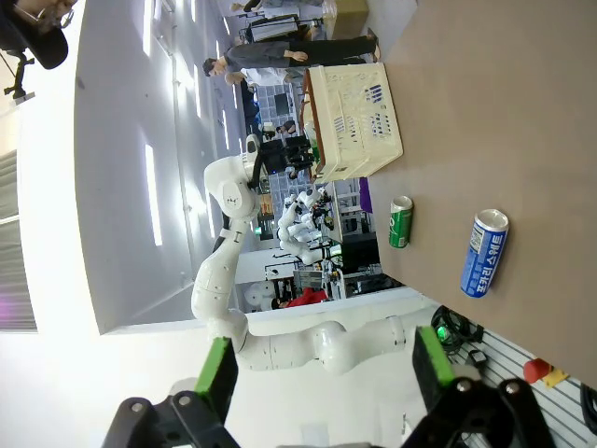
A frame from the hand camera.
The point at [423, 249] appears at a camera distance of 0.75 metres.
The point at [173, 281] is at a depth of 3.15 metres.
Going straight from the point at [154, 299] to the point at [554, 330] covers 2.89 metres.
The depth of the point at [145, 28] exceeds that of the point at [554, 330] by 2.61 metres.
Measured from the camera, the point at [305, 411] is 1.80 metres away.
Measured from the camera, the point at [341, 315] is 1.77 metres away.
